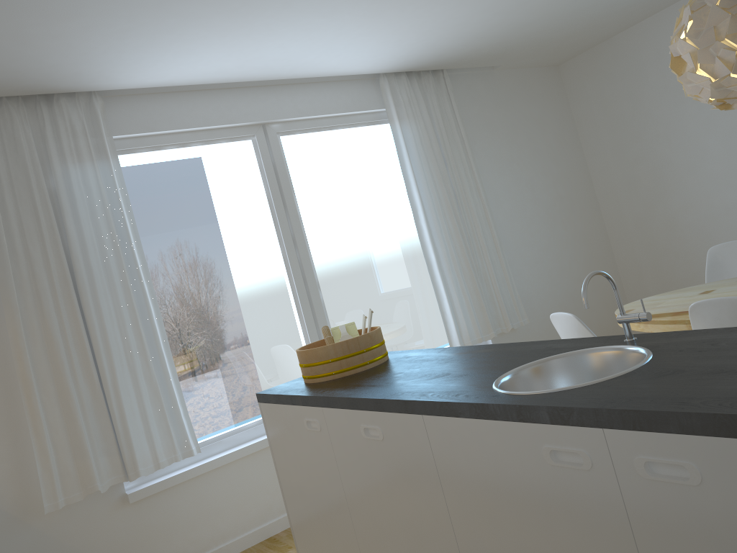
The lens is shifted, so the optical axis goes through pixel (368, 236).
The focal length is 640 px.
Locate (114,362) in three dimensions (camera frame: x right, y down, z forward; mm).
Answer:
(-1325, 657, 3316)

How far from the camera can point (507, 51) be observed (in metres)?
4.98

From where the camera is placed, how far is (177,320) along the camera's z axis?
374 cm

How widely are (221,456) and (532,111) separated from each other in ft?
12.5

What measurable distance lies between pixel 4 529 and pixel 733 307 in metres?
3.34

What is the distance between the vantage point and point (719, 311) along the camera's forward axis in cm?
233

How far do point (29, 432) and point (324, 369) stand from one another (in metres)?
1.63

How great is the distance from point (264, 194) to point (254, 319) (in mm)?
823

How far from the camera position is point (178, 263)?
3810 millimetres

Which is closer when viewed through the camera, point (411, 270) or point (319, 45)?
point (319, 45)

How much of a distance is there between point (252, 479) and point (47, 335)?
140 cm

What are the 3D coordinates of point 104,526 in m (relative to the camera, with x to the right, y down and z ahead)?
(-1.35, 1.49, 3.26)

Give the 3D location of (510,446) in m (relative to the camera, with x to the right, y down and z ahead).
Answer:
(0.33, 0.49, 1.48)

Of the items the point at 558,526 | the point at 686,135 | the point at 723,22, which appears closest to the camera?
the point at 558,526

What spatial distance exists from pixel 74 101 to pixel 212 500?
2353mm

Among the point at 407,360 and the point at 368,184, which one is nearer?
the point at 407,360

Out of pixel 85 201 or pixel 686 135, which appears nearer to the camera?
pixel 85 201

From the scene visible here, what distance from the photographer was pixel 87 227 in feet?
11.2

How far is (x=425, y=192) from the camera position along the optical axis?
15.4 ft

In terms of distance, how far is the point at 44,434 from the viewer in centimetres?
313

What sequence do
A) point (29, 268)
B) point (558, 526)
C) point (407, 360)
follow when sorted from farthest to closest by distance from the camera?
point (29, 268)
point (407, 360)
point (558, 526)

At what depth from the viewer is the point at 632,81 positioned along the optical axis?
5332 millimetres

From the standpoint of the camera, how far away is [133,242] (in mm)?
3551
